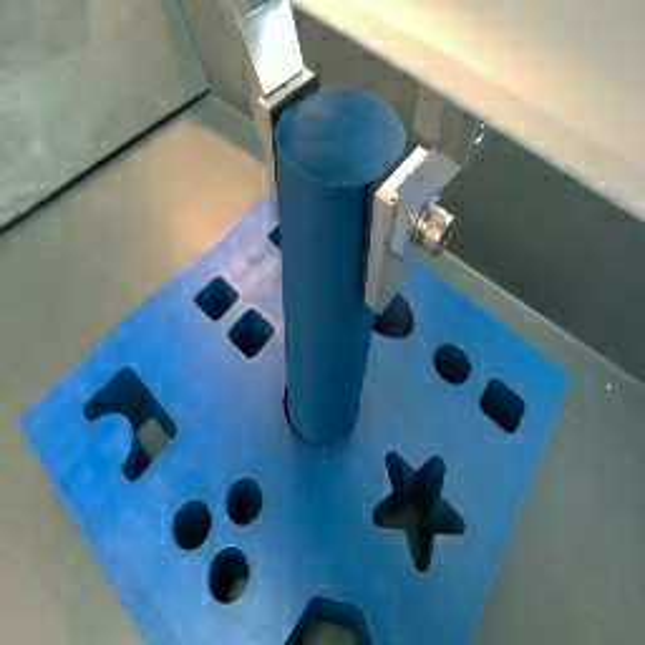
Is the spot at (578, 235) nearer the camera than the spot at (202, 550), or is it the reverse?
[A] the spot at (202, 550)
[B] the spot at (578, 235)
Answer:
A
Find the depth of the spot at (603, 401).
[A] 285 mm
[B] 533 mm
Answer:
A
what is distance between the spot at (318, 230) and the spot at (603, 401)
[A] 278 mm
[B] 198 mm
Answer:
A
